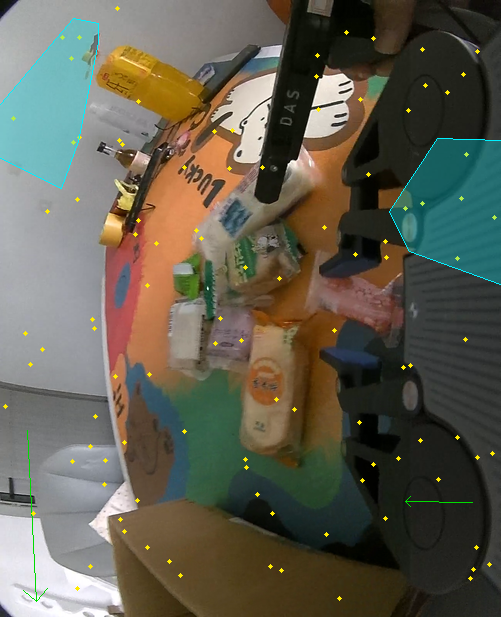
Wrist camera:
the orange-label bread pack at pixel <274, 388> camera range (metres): 0.17
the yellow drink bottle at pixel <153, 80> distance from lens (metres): 0.42
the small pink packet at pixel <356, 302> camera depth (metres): 0.15
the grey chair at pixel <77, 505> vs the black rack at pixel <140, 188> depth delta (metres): 0.11
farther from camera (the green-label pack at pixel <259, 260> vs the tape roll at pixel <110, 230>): tape roll
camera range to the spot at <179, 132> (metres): 0.52
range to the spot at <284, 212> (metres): 0.23
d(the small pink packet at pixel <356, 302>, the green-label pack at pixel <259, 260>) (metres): 0.08
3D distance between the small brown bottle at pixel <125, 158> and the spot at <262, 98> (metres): 0.40
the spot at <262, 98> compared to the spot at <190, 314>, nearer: spot at <190, 314>
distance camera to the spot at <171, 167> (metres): 0.48
